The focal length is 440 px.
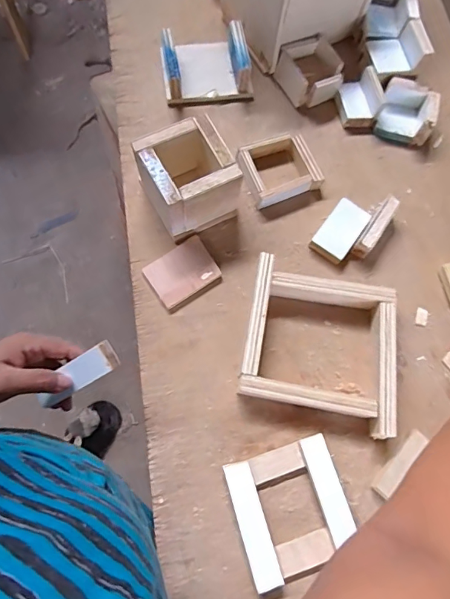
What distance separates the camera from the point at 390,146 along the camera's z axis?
60.5 cm

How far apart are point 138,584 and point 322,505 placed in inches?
10.00

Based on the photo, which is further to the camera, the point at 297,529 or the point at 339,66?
the point at 339,66

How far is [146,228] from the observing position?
0.549 metres

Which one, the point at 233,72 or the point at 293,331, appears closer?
the point at 293,331

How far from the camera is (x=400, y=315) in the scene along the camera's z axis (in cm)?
53.2

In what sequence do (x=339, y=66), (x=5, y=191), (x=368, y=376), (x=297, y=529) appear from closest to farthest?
(x=297, y=529) < (x=368, y=376) < (x=339, y=66) < (x=5, y=191)

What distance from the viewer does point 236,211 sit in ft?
1.810

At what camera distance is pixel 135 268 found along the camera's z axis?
52.8 centimetres

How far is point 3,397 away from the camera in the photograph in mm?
399

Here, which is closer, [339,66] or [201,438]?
[201,438]

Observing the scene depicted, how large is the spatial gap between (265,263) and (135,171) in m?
0.214

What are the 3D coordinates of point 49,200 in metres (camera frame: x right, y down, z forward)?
(-0.551, -0.312, 1.376)

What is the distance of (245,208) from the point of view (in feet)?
1.828

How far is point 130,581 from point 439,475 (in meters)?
0.211

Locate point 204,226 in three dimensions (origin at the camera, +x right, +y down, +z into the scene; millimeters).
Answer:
(-25, -91, 546)

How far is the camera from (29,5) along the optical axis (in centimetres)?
157.3

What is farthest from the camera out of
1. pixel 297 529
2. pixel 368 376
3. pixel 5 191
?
pixel 5 191

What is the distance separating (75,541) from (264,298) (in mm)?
299

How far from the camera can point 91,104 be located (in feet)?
4.919

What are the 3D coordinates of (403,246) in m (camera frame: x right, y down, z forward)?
(0.224, -0.067, 0.559)

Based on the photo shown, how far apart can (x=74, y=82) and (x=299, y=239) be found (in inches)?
53.00

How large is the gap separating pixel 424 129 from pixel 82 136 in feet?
3.860
